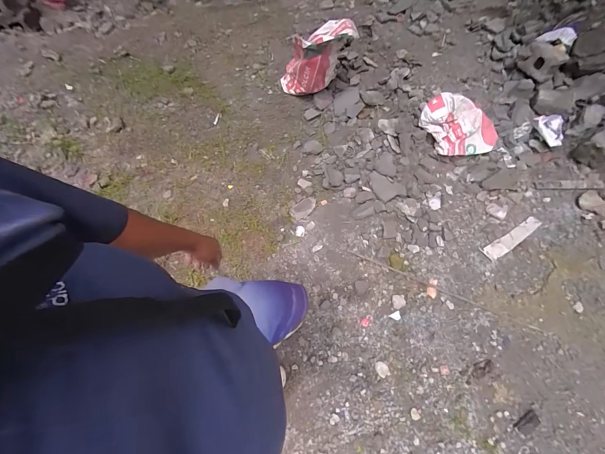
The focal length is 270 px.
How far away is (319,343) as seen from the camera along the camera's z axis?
52.37 inches

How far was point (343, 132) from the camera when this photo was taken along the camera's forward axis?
1920 mm

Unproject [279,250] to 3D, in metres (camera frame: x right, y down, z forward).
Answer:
(-0.133, 0.132, 1.537)

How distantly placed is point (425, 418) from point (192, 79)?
2615 millimetres

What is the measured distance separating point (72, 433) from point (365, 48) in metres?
2.954

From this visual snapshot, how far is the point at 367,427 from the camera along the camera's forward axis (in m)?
1.208

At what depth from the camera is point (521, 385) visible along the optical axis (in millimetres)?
1271

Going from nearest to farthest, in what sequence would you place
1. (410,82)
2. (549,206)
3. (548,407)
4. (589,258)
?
1. (548,407)
2. (589,258)
3. (549,206)
4. (410,82)

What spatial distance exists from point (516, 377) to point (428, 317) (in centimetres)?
45.9

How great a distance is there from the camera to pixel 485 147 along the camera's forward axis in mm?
1798

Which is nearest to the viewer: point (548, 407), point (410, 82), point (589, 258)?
point (548, 407)

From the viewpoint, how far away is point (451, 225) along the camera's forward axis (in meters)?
1.631

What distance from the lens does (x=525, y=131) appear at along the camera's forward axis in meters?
2.033

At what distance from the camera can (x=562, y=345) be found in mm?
1343

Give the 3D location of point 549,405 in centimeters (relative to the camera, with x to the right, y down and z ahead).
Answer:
(113.0, 81.6, 123.3)

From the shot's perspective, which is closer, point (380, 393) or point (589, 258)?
point (380, 393)

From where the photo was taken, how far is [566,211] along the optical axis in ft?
5.674

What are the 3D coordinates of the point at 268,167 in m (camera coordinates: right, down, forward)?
(-0.225, -0.391, 1.775)

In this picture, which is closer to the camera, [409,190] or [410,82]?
[409,190]

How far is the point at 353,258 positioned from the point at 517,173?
53.06 inches

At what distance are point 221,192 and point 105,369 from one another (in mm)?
1583

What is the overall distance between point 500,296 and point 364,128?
4.302 feet
